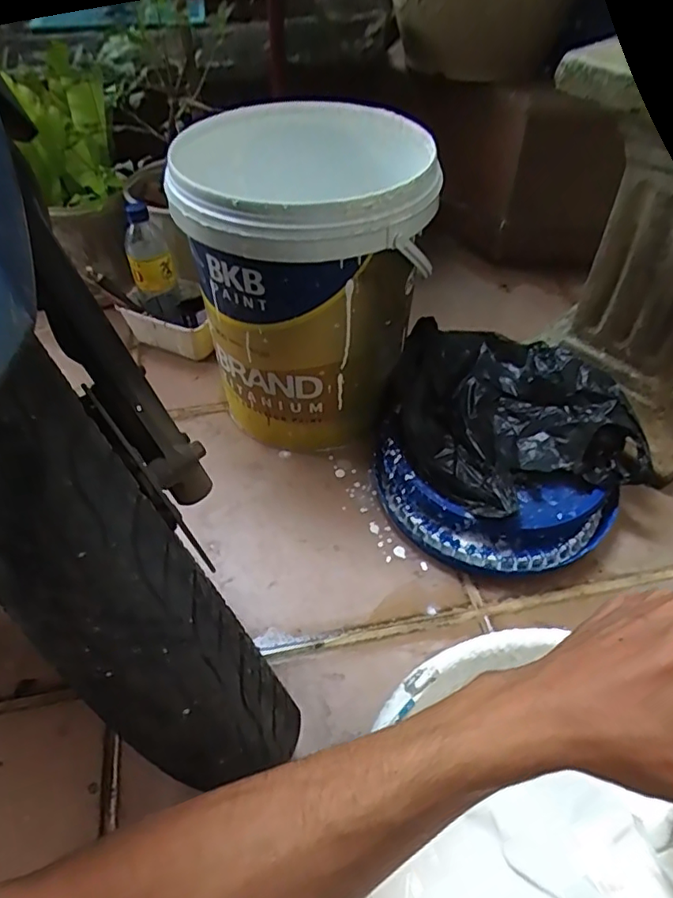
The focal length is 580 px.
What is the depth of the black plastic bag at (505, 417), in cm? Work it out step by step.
Edges: (386, 402), (652, 460)
Physical span ≈ 36.3 cm
Apparent span = √((652 - 386)² + (460 - 402)²) = 272 px
Depth = focal length · physical span / apparent span = 580 · 36.3 / 272 = 77.4 cm
